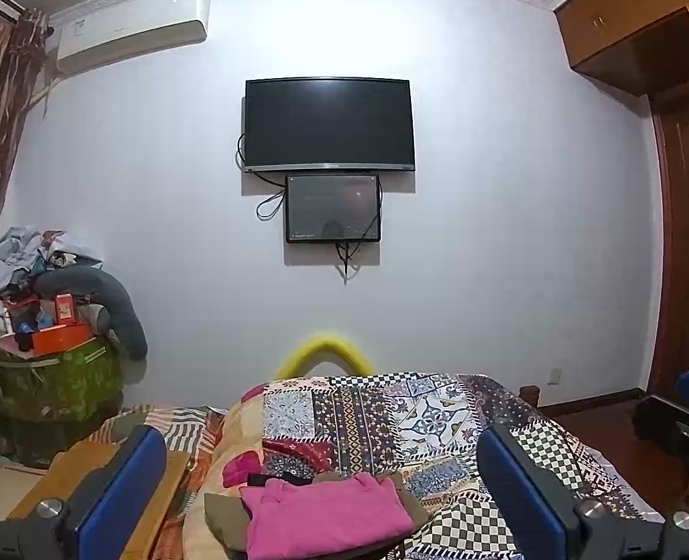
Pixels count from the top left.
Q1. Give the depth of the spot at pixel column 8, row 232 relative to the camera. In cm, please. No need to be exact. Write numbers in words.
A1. one hundred thirty centimetres

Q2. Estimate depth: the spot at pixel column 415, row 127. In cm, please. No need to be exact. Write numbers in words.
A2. one hundred sixty-three centimetres

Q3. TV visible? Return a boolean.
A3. true

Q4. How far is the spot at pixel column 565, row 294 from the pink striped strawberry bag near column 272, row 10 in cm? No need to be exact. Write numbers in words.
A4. no pink striped strawberry bag in view

